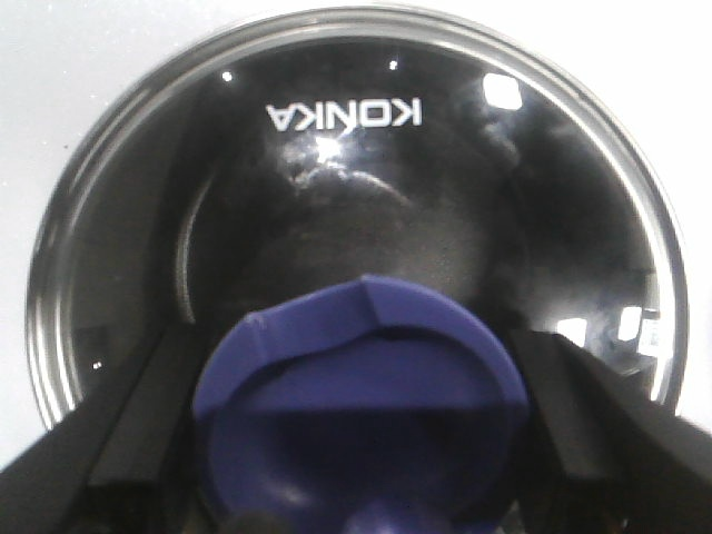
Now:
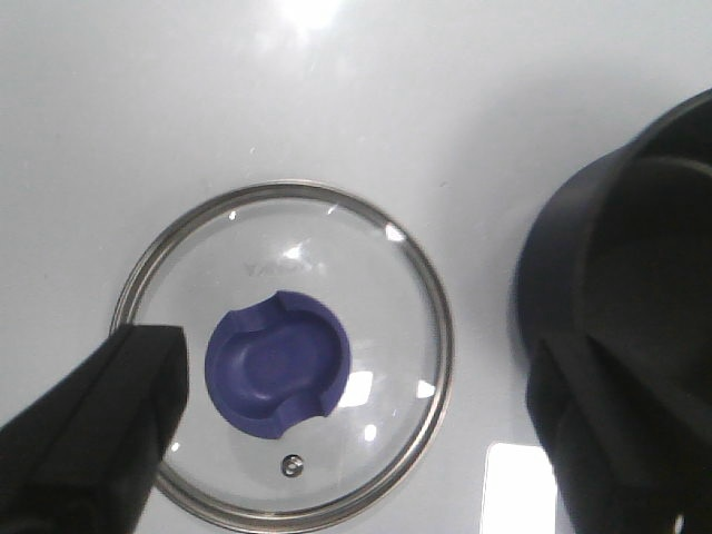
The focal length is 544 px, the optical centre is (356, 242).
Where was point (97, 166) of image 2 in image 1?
out of view
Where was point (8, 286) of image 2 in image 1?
out of view
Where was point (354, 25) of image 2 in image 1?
out of view
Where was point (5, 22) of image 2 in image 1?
out of view
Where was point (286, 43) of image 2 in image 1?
out of view
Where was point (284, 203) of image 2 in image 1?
out of view
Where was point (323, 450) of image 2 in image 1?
out of view
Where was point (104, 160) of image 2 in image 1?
out of view
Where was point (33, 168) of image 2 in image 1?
out of view
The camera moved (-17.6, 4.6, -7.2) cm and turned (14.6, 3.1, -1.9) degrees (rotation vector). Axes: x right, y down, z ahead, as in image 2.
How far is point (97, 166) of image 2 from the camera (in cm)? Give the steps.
Same point in image 1: out of view, so can't triangulate
Estimated depth ≈ 28.7 cm
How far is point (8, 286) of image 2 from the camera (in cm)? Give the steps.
Same point in image 1: out of view, so can't triangulate
Estimated depth ≈ 28.0 cm
